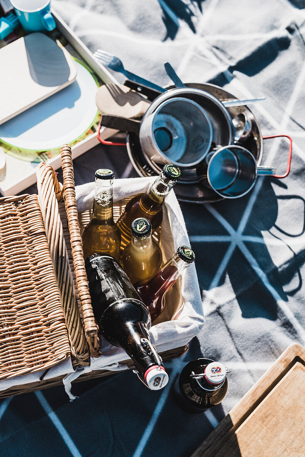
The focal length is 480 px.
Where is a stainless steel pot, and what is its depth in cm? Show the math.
Position in the image: (176, 133)
Edges: (139, 138), (212, 128)
Size in pixels = sqrt((212 - 139)^2 + (138 - 128)^2) = 74 px
Physical size ≈ 14.4 cm
Distance from the camera = focal length * physical size / size in pixels = 480 * 14.4 / 74 = 93.4 cm
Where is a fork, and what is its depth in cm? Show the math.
Position in the image: (121, 69)
Edges: (95, 52), (164, 91)
Size in pixels = sqrt((164 - 95)^2 + (91 - 52)^2) = 79 px
Physical size ≈ 16.2 cm
Distance from the camera = focal length * physical size / size in pixels = 480 * 16.2 / 79 = 98.4 cm
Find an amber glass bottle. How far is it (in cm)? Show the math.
Position in the image: (123, 317)
Edges: (92, 255), (159, 388)
Size in pixels = sqrt((159 - 92)^2 + (388 - 255)^2) = 149 px
Physical size ≈ 22.2 cm
Distance from the camera = focal length * physical size / size in pixels = 480 * 22.2 / 149 = 71.5 cm
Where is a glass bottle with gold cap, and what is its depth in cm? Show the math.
Position in the image: (102, 219)
Edges: (101, 252), (104, 168)
Size in pixels = sqrt((104 - 101)^2 + (252 - 168)^2) = 84 px
Physical size ≈ 14.4 cm
Distance from the camera = focal length * physical size / size in pixels = 480 * 14.4 / 84 = 82.3 cm
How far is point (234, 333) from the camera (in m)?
0.982
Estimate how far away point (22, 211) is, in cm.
79.1
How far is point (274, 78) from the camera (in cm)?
115.4
